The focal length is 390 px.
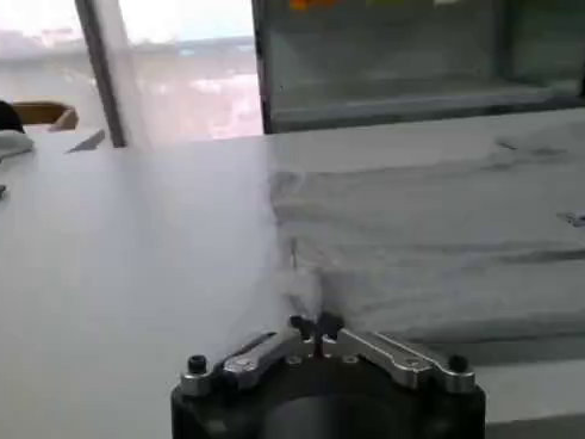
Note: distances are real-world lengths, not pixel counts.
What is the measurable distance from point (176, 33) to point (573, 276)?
1721 millimetres

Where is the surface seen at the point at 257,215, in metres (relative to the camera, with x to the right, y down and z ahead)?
(-0.036, -0.004, 0.407)

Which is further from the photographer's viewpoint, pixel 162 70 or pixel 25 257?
pixel 162 70

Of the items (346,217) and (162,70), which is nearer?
(346,217)

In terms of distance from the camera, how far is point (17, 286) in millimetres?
315

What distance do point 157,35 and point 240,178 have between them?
4.639ft

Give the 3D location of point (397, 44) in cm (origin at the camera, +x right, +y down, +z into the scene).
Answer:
(39.6, -66.1, 148.8)

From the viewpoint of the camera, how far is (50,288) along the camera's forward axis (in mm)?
313

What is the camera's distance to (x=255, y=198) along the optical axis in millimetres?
445

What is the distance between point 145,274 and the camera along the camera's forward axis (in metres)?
0.325

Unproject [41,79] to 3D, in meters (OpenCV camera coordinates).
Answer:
(-1.099, -0.612, 1.691)

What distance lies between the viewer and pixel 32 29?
160.6cm

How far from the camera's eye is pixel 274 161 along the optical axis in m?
0.555

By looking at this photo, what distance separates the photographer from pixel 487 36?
1.502 metres

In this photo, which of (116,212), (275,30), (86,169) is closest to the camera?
(116,212)

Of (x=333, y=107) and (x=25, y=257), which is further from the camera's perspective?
(x=333, y=107)

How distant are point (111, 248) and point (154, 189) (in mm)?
144

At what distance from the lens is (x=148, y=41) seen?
1632 mm

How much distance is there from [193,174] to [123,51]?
141.3 centimetres

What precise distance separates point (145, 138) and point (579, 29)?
5.961 feet

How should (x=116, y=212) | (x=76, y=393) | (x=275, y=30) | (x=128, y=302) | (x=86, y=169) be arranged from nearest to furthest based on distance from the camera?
(x=76, y=393) → (x=128, y=302) → (x=116, y=212) → (x=86, y=169) → (x=275, y=30)

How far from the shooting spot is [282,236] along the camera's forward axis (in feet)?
1.183

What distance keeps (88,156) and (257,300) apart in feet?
1.671
